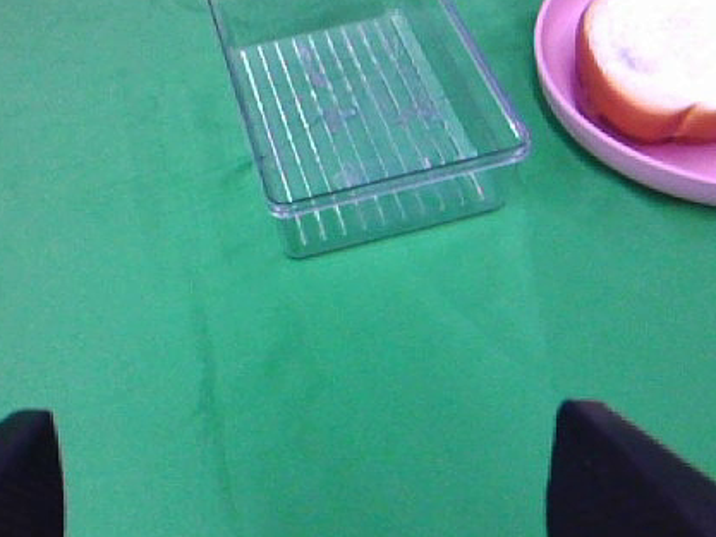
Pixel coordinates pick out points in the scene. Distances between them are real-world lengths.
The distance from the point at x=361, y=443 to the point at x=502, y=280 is 11 cm.
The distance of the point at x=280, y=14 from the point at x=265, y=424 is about 27 cm.
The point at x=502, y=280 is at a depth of 43 cm.
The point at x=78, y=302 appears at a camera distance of 42 cm.
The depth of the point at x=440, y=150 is 48 cm.
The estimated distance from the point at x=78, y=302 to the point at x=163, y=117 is 13 cm.
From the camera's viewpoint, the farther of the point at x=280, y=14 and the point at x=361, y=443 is the point at x=280, y=14.
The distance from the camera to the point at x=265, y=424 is 39 cm.
